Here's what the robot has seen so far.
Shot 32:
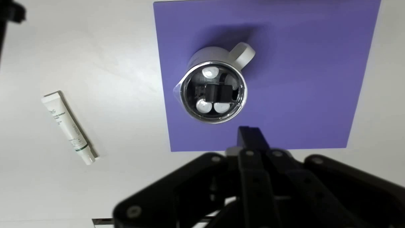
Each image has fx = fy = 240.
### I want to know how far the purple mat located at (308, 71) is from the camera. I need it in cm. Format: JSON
{"answer_cm": 40.2}

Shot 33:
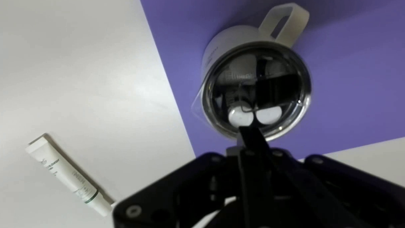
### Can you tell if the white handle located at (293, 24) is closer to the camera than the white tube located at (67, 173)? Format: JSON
{"answer": true}

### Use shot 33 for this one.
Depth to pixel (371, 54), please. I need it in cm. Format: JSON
{"answer_cm": 27.8}

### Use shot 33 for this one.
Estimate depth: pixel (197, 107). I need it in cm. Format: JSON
{"answer_cm": 20.6}

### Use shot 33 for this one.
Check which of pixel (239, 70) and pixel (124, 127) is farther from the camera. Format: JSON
{"answer": "pixel (124, 127)"}

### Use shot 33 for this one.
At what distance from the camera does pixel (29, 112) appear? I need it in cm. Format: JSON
{"answer_cm": 31.1}

